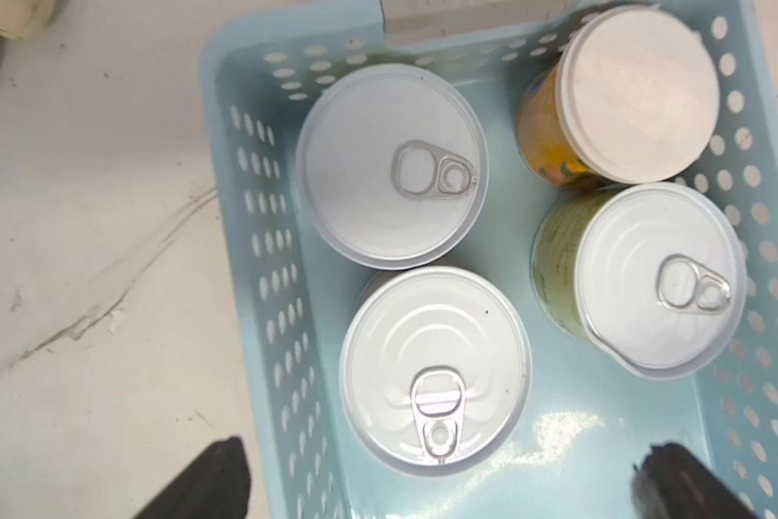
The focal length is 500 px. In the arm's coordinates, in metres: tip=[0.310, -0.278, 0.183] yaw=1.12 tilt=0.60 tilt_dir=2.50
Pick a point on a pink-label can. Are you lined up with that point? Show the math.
Pink-label can: at (435, 366)
Going straight down, the gripper lands at: (418, 358)
Offset right in the picture ≈ 0.007 m
Offset up in the picture ≈ -0.003 m
Picture right, in the arm's axes = (cos(yaw), sin(yaw)) = (cos(1.12), sin(1.12)) = (0.436, 0.900)
Picture up, in the arm's axes = (-sin(yaw), cos(yaw)) = (-0.900, 0.436)
Move = offset right * picture right + offset up * picture up = 0.007 * (0.436, 0.900) + (-0.003) * (-0.900, 0.436) = (0.006, 0.005) m
New position = tip + move = (0.310, -0.278) + (0.006, 0.005) = (0.316, -0.273) m
Length of the move = sqrt(0.006^2 + 0.005^2) = 0.008 m
Lined up (within 0.02 m)? 0.008 < 0.02, so yes
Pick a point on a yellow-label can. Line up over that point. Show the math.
Yellow-label can: at (391, 165)
Going straight down, the gripper lands at: (418, 358)
Offset right in the picture ≈ -0.011 m
Offset up in the picture ≈ 0.070 m
Picture right, in the arm's axes = (cos(yaw), sin(yaw)) = (cos(1.12), sin(1.12)) = (0.436, 0.900)
Picture up, in the arm's axes = (-sin(yaw), cos(yaw)) = (-0.900, 0.436)
Move = offset right * picture right + offset up * picture up = -0.011 * (0.436, 0.900) + 0.070 * (-0.900, 0.436) = (-0.068, 0.021) m
New position = tip + move = (0.310, -0.278) + (-0.068, 0.021) = (0.242, -0.257) m
Length of the move = sqrt((-0.068)^2 + 0.021^2) = 0.071 m
Lined up before the move (within 0.02 m)? 0.071 >= 0.02, so no
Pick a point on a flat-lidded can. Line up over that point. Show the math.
Flat-lidded can: at (643, 92)
Going straight down, the gripper lands at: (418, 358)
Offset right in the picture ≈ 0.086 m
Offset up in the picture ≈ 0.096 m
Picture right, in the arm's axes = (cos(yaw), sin(yaw)) = (cos(1.12), sin(1.12)) = (0.436, 0.900)
Picture up, in the arm's axes = (-sin(yaw), cos(yaw)) = (-0.900, 0.436)
Move = offset right * picture right + offset up * picture up = 0.086 * (0.436, 0.900) + 0.096 * (-0.900, 0.436) = (-0.049, 0.119) m
New position = tip + move = (0.310, -0.278) + (-0.049, 0.119) = (0.261, -0.159) m
Length of the move = sqrt((-0.049)^2 + 0.119^2) = 0.129 m
Lined up before the move (within 0.02 m)? 0.129 >= 0.02, so no
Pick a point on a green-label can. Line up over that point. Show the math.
Green-label can: at (661, 276)
Going straight down, the gripper lands at: (418, 358)
Offset right in the picture ≈ 0.101 m
Offset up in the picture ≈ 0.029 m
Picture right, in the arm's axes = (cos(yaw), sin(yaw)) = (cos(1.12), sin(1.12)) = (0.436, 0.900)
Picture up, in the arm's axes = (-sin(yaw), cos(yaw)) = (-0.900, 0.436)
Move = offset right * picture right + offset up * picture up = 0.101 * (0.436, 0.900) + 0.029 * (-0.900, 0.436) = (0.018, 0.104) m
New position = tip + move = (0.310, -0.278) + (0.018, 0.104) = (0.328, -0.174) m
Length of the move = sqrt(0.018^2 + 0.104^2) = 0.106 m
Lined up before the move (within 0.02 m)? 0.106 >= 0.02, so no
